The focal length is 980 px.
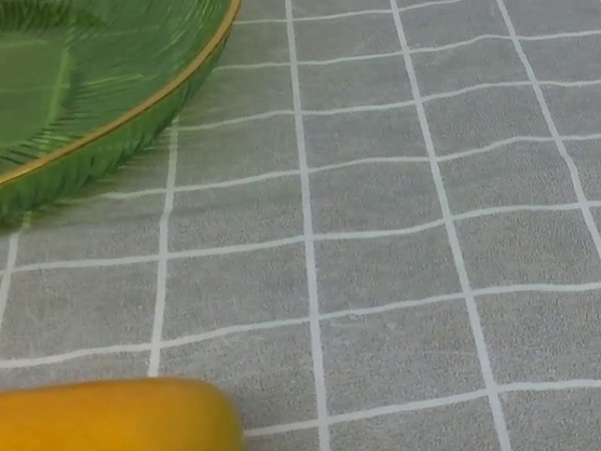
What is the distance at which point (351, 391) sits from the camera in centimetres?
27.9

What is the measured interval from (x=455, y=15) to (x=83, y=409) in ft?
0.945

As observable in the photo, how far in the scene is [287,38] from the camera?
1.463 ft

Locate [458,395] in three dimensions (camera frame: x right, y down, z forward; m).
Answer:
(0.044, 0.048, 0.272)

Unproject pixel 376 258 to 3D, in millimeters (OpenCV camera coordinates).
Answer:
(25, 11, 322)

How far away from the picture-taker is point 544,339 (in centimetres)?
28.4

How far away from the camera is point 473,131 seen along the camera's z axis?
0.374m

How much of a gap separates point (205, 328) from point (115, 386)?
70mm

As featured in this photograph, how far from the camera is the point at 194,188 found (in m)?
0.364

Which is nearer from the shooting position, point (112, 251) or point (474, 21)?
point (112, 251)

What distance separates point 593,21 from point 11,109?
0.826ft

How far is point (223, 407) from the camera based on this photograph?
23.9cm

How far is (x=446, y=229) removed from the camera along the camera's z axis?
12.96 inches

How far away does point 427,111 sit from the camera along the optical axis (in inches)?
15.23

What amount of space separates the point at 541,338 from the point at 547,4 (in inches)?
8.62

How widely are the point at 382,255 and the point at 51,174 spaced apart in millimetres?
111

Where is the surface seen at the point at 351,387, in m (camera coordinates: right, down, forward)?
(0.014, 0.046, 0.279)

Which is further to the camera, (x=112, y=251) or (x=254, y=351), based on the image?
(x=112, y=251)

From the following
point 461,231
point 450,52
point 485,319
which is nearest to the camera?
point 485,319

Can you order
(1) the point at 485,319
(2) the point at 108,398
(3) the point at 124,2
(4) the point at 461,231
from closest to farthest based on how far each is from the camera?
1. (2) the point at 108,398
2. (1) the point at 485,319
3. (4) the point at 461,231
4. (3) the point at 124,2

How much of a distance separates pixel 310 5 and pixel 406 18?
1.89 inches

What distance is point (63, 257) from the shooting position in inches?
13.44

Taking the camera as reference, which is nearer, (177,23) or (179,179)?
(179,179)
